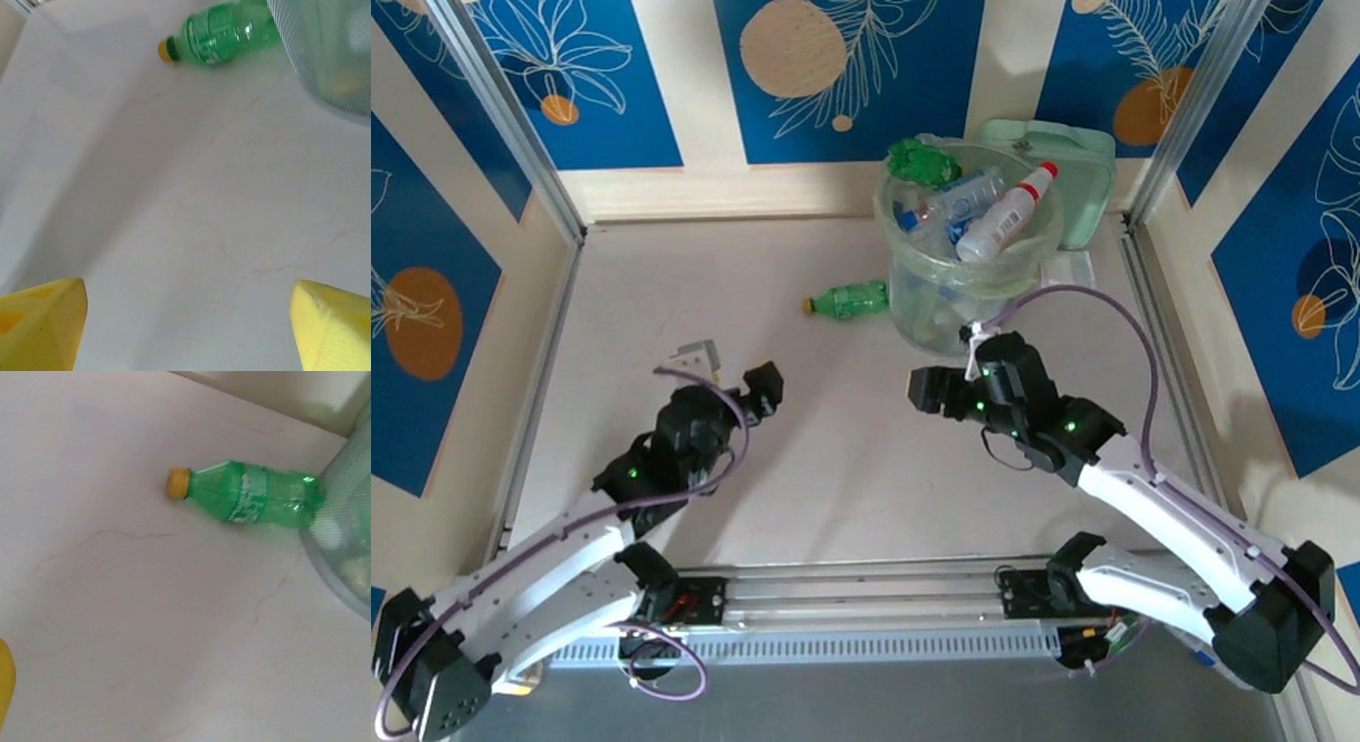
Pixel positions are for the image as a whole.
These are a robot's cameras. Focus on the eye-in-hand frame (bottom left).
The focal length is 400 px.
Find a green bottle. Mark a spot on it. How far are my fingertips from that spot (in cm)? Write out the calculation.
Where the fingertips would meet: pixel (201, 658), depth ≈ 9.4 cm
Green bottle: pixel (245, 494), depth ≈ 37.9 cm
Ahead = object depth − fingertip depth = 37.9 − 9.4 = 28.5 cm
Right of the fingertips ≈ 4.6 cm
Down from the fingertips ≈ -5.0 cm
Distance = √(ahead² + right² + down²) = √(28.5² + 4.6² + (-5.0)²) = 29.3 cm
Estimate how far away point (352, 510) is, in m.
0.386
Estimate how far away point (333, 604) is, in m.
0.410
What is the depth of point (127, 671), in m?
0.280
